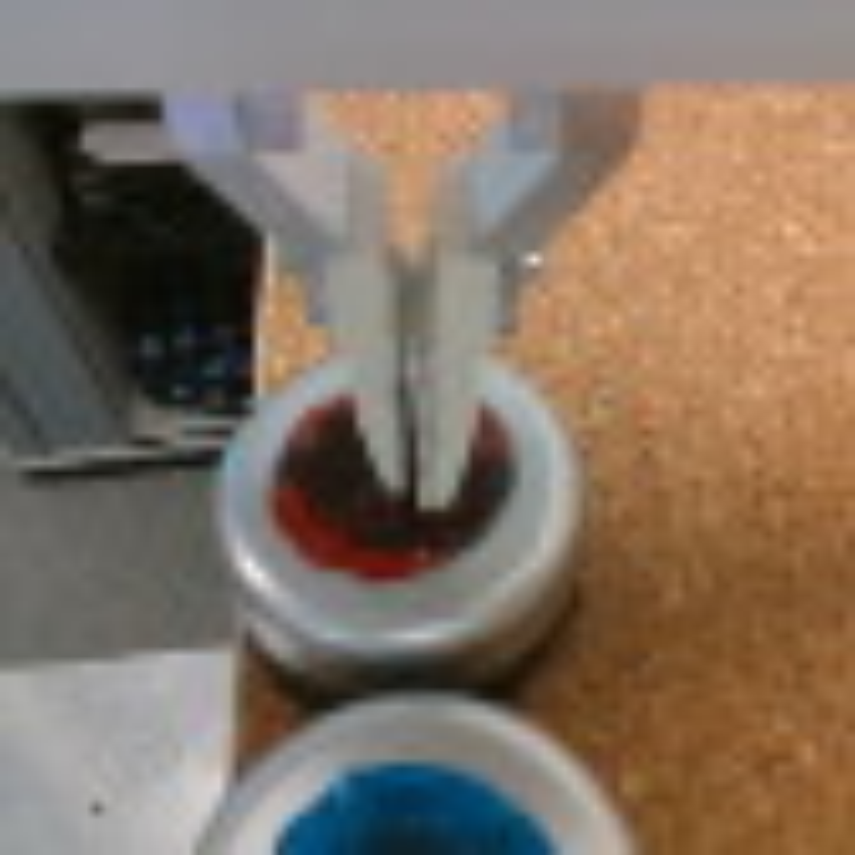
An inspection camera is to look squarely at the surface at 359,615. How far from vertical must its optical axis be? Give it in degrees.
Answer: 20
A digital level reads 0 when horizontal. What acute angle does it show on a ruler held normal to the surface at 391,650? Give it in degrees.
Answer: 34
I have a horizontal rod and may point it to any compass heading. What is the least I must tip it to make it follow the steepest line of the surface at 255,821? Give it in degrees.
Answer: 6
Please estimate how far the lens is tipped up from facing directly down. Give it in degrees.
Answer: 37
